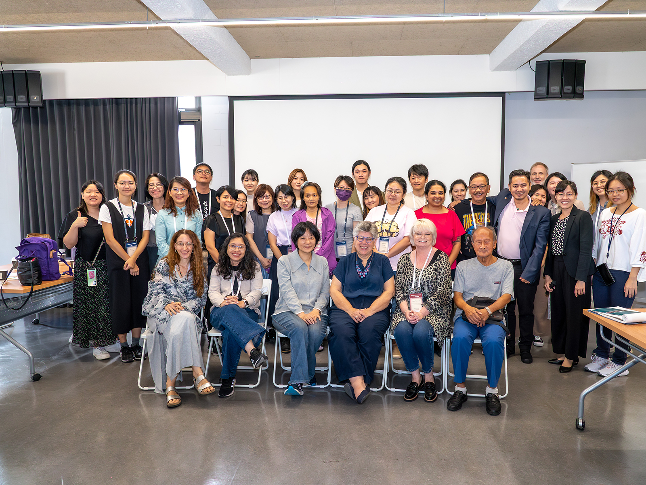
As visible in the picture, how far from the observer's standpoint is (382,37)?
460cm

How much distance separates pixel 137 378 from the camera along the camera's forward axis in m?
3.27

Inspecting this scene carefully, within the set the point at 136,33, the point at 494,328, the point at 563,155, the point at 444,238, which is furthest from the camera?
the point at 563,155

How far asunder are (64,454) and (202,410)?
767 millimetres

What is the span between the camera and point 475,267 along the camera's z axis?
2.95 meters

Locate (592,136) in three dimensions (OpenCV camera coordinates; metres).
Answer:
(3.73, -1.47, 5.43)

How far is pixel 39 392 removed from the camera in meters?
3.06

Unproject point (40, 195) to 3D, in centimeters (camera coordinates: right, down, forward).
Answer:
(-409, -68, 602)

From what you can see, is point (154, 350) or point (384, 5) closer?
point (154, 350)

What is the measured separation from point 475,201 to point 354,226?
1177 millimetres

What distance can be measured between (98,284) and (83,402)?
1.11 meters

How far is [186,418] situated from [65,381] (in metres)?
1.29

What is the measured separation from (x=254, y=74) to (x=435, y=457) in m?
4.97

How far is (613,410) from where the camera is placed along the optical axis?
2.60m

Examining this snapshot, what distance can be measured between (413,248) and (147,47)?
13.5ft

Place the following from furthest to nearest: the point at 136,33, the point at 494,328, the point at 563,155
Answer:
the point at 563,155
the point at 136,33
the point at 494,328

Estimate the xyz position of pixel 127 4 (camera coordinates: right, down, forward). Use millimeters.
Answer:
(-1861, -2276, 3937)

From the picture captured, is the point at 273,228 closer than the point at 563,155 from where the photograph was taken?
Yes

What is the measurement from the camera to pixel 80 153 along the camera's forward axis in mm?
5889

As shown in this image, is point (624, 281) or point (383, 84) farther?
point (383, 84)

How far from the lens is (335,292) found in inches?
121

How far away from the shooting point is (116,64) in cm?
562

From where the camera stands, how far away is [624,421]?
246 cm
